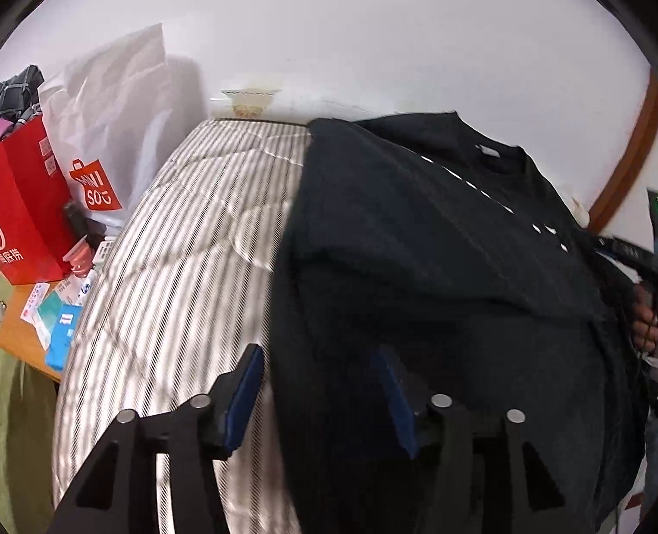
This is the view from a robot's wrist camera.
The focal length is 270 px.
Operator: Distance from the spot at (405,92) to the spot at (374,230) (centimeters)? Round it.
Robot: ~30 centimetres
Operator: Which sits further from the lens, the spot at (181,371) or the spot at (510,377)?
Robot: the spot at (510,377)
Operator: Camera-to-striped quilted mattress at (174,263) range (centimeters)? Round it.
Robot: ~16 centimetres
